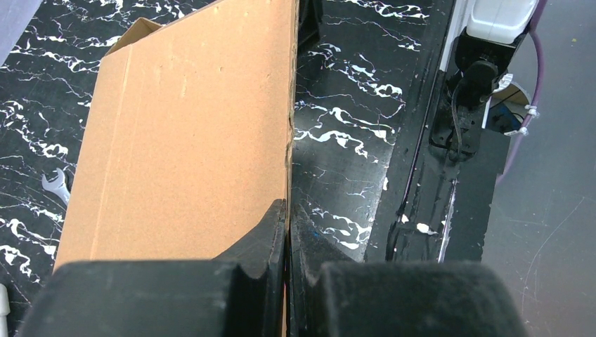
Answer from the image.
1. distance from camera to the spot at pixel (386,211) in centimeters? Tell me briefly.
45.1cm, roughly.
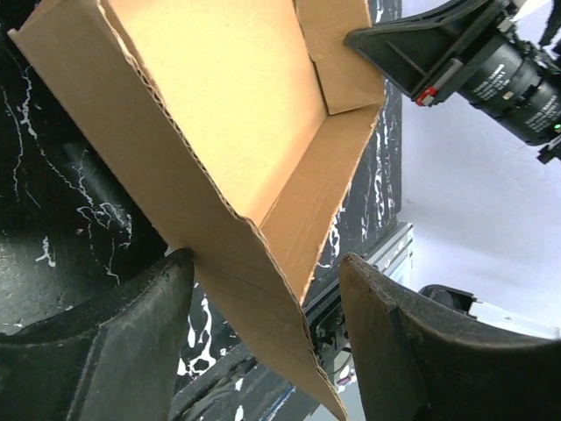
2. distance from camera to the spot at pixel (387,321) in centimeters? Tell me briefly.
8.9cm, roughly.
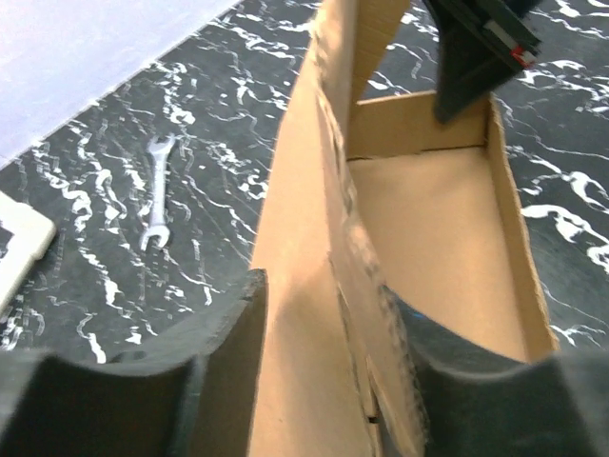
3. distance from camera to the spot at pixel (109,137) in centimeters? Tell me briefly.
58.9cm, roughly.
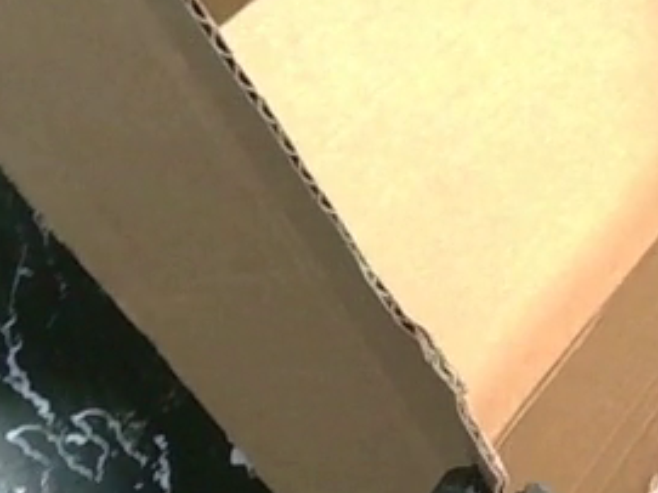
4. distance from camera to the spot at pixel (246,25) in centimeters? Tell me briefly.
23.8cm, roughly.
